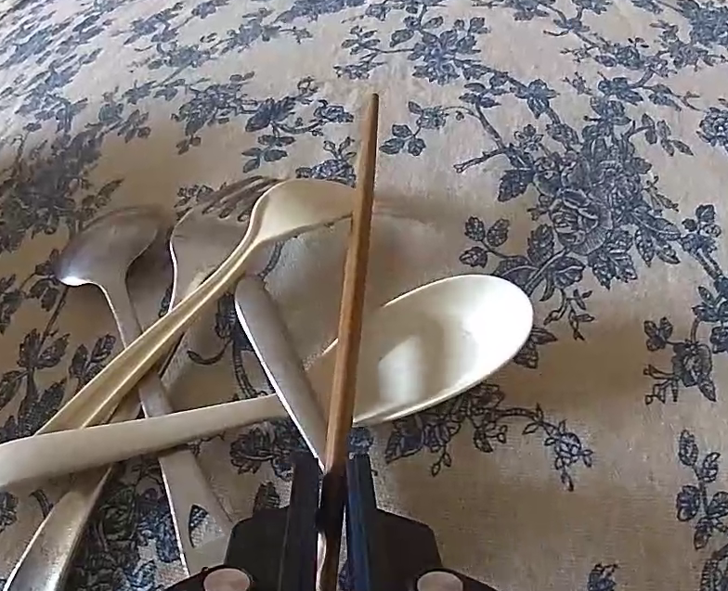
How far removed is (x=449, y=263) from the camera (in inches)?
6.80

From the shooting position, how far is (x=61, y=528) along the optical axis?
0.127 m

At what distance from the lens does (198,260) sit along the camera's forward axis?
0.545 ft

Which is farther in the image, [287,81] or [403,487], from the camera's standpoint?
[287,81]

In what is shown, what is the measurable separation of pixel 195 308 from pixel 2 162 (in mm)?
183

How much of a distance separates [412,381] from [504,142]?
4.36 inches

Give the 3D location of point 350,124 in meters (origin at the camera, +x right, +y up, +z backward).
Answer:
(-0.005, 0.068, -0.221)

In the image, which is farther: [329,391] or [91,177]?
[91,177]

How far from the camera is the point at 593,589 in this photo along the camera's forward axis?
11.1 centimetres

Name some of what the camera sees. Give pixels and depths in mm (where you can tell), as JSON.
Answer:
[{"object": "white fork", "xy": [187, 319], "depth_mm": 156}, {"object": "white spoon", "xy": [428, 338], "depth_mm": 144}, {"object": "blue-flowered tablecloth", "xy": [707, 171], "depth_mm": 189}, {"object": "brown wooden chopstick", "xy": [356, 263]}]

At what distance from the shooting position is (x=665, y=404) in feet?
0.447

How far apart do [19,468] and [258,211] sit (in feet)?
0.328

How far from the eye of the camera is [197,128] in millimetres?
235

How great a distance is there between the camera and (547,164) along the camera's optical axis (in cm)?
19.6

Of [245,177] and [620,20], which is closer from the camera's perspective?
[245,177]

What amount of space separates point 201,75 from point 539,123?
0.164 metres

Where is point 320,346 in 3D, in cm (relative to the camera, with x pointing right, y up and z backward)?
(-1.2, -1.4, -15.8)

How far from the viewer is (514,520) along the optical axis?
4.89 inches
